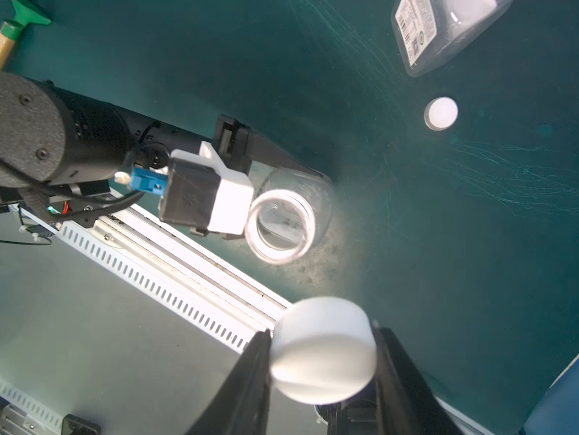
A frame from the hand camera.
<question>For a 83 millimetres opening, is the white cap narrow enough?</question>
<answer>yes</answer>
